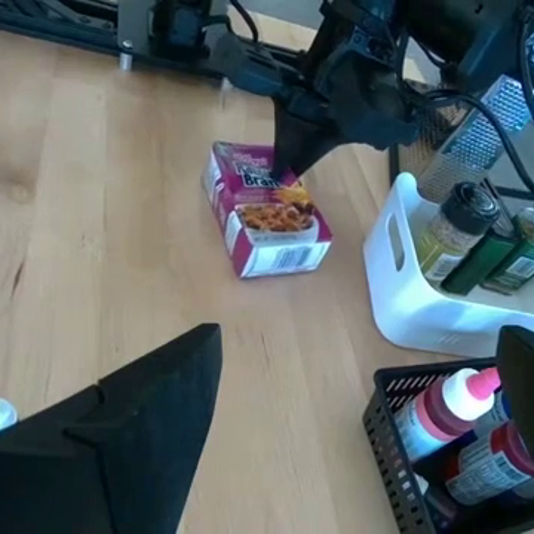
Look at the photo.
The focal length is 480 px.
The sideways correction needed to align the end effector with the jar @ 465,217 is four inches right.
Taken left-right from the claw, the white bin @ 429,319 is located three inches right.
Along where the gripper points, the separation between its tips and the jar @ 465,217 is eleven inches.
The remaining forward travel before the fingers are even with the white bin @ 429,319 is nine inches.
